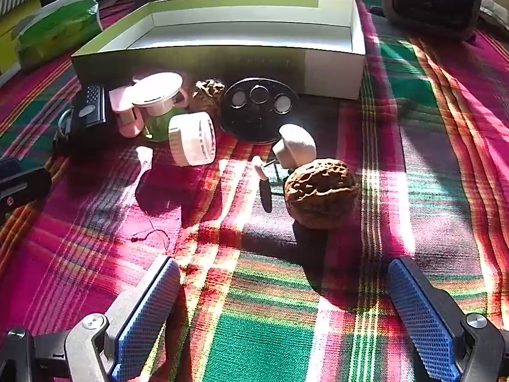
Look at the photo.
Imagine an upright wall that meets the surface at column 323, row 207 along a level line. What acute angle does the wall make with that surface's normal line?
approximately 62°
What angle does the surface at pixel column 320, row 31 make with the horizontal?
approximately 3°
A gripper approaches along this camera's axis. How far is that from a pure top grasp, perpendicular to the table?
approximately 39°
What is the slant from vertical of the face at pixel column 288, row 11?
approximately 5°
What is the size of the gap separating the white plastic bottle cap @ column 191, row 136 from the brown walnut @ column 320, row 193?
approximately 5.0 cm
